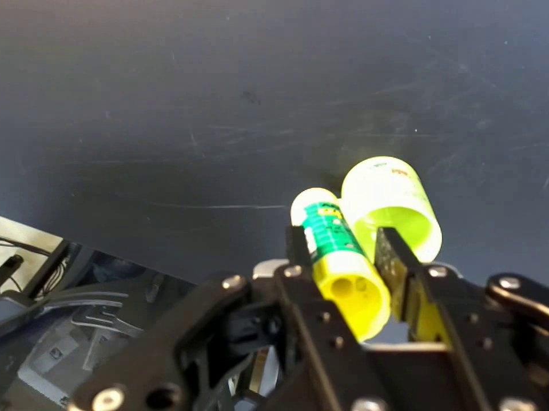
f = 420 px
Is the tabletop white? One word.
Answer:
No
If I'm looking through this camera, how far away is the spot at pixel [329, 64]? I need it in cm.
Answer:
40.2cm
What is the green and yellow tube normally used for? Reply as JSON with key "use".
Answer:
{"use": "gluing paper"}
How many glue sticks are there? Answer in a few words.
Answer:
Just one glue stick.
